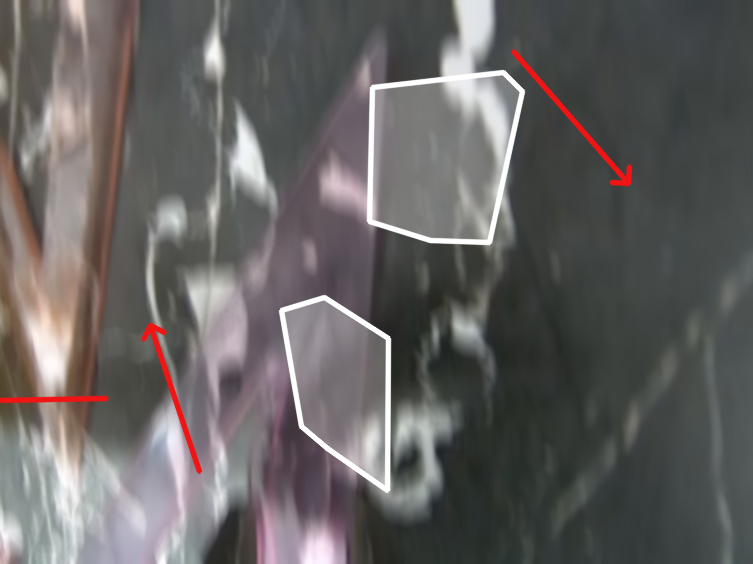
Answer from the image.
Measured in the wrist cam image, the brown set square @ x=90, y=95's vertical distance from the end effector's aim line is 6.9cm up.
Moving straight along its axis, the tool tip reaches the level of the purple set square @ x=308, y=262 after 0.8cm.
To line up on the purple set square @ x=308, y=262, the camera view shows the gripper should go up.
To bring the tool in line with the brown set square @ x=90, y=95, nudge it left.
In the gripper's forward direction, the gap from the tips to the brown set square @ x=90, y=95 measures 2.7cm.
